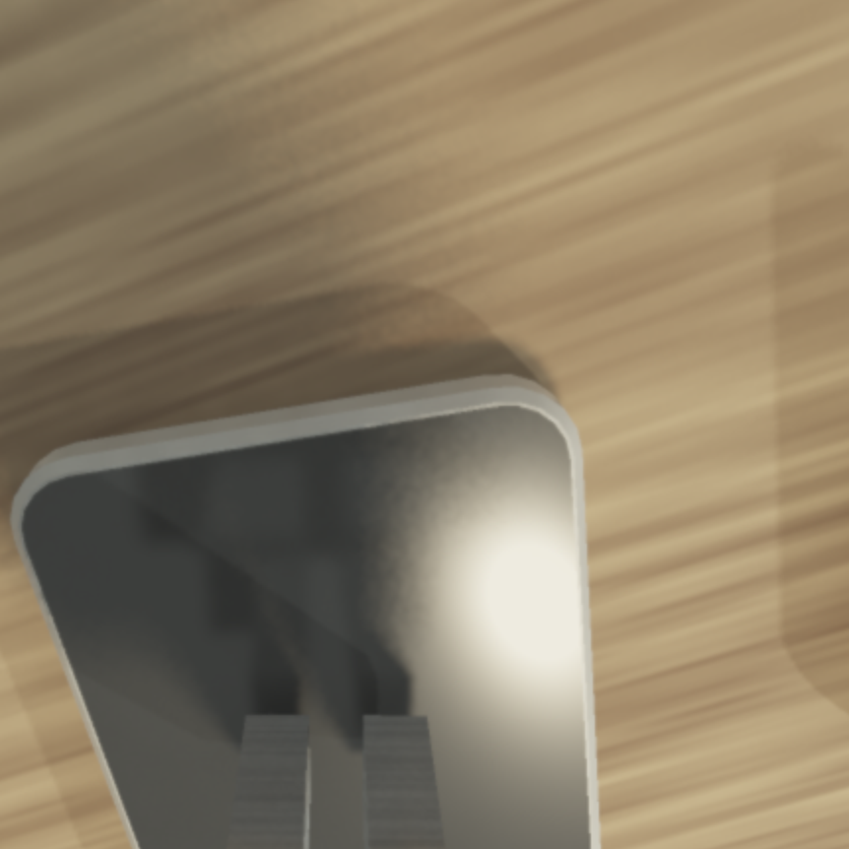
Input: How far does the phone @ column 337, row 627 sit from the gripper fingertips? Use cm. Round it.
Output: 2cm
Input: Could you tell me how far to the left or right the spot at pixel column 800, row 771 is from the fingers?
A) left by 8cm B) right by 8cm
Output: B
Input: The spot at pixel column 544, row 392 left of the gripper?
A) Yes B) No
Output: B
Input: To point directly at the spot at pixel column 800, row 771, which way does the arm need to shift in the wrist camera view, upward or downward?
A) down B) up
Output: A
